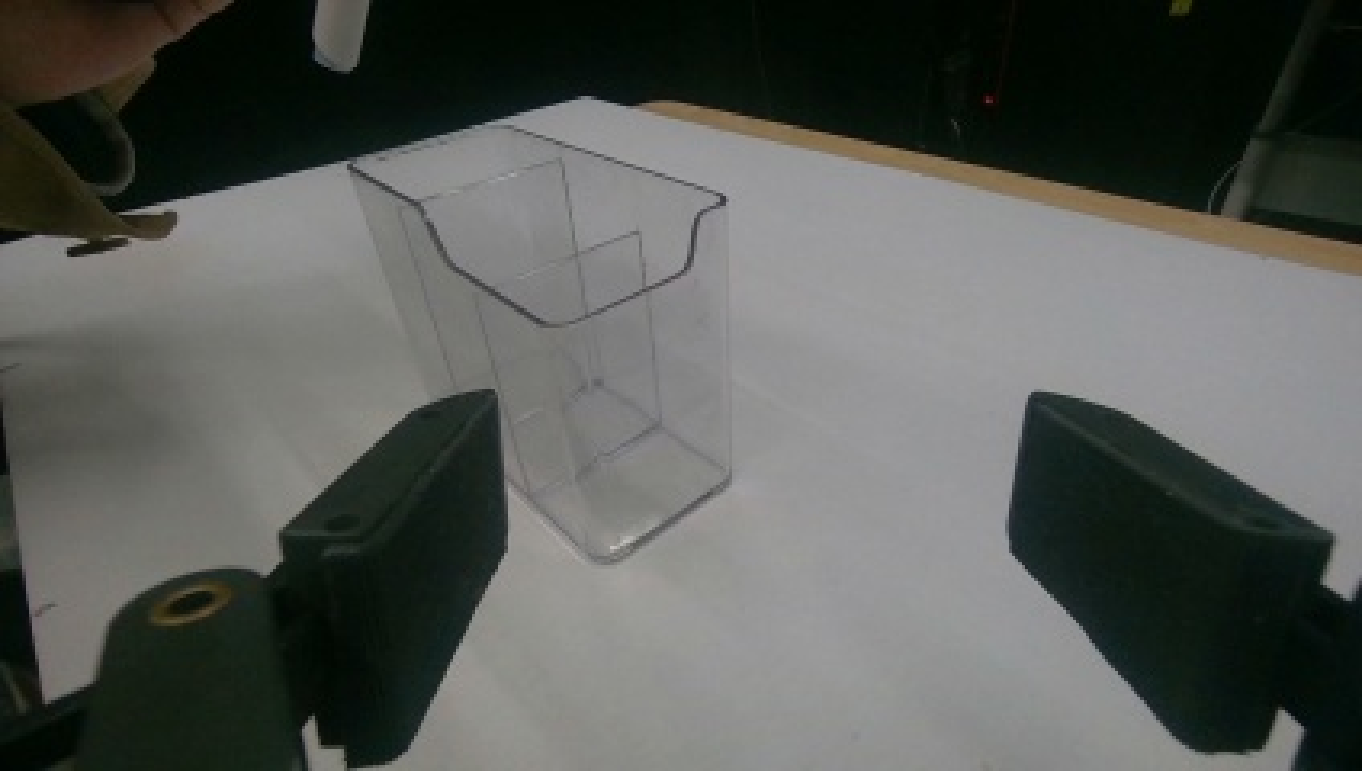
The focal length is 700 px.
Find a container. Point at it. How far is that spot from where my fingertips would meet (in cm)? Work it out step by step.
Where the fingertips would meet: at (735, 425), depth ≈ 11.2 cm
Container: at (583, 216), depth ≈ 24.1 cm
Ahead = object depth - fingertip depth = 24.1 - 11.2 = 12.9 cm
Right of the fingertips ≈ -4.2 cm
Down from the fingertips ≈ -6.5 cm
Total distance = sqrt(ahead^2 + right^2 + down^2) = sqrt(12.9^2 + (-4.2)^2 + (-6.5)^2) = 15.0 cm
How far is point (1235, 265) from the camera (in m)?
0.352
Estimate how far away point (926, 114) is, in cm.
186.5
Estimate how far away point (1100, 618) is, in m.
0.080
